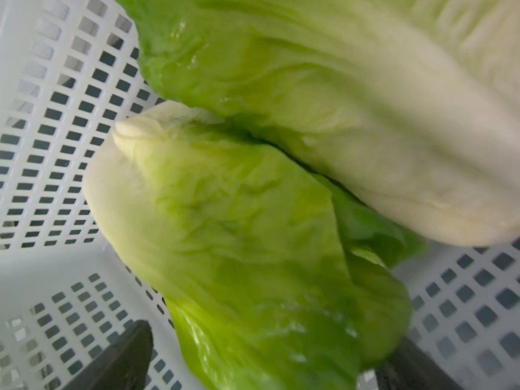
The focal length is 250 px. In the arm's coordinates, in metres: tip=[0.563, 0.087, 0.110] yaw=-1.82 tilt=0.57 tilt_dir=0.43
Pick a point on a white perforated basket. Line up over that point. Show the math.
White perforated basket: at (28, 293)
Where the gripper would land: (257, 336)
Offset right in the picture ≈ -0.200 m
Offset up in the picture ≈ -0.026 m (measured parallel to the ground, though from here the point appears above the landing spot)
Picture right, in the arm's axes = (cos(yaw), sin(yaw)) = (cos(-1.82), sin(-1.82)) = (-0.247, -0.969)
Picture up, in the arm's axes = (-sin(yaw), cos(yaw)) = (0.969, -0.247)
Move = offset right × picture right + offset up × picture up = -0.200 × (-0.247, -0.969) + (-0.026) × (0.969, -0.247) = (0.024, 0.200) m
Goal = tip + move = (0.563, 0.087) + (0.024, 0.200) = (0.587, 0.287) m
Length of the move = √(0.024² + 0.200²) = 0.201 m
Lined up before moving (within 0.02 m)? 0.201 ≥ 0.02, so no
